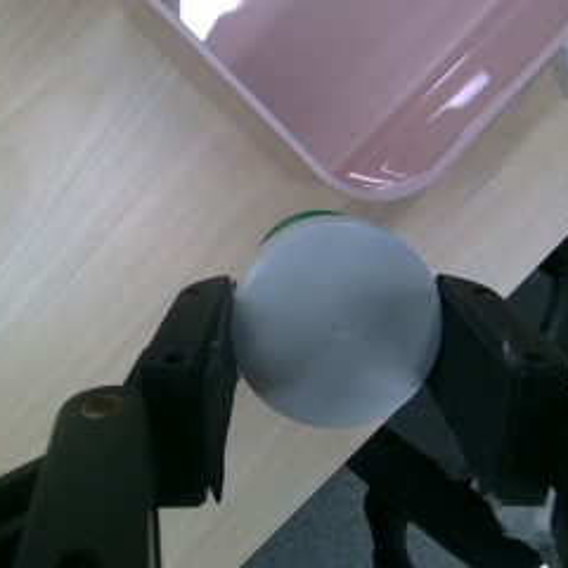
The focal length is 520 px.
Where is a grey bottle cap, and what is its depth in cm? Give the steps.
Position in the image: (337, 301)
Endpoints: (278, 410), (394, 237)
Size in pixels = √((394 - 278)² + (410 - 237)²) = 208 px
Real size ≈ 3.9 cm
Depth = focal length × real size / size in pixels = 520 × 3.9 / 208 = 9.8 cm
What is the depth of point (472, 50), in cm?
26.7
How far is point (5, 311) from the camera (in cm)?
27.2
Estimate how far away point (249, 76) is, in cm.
26.1
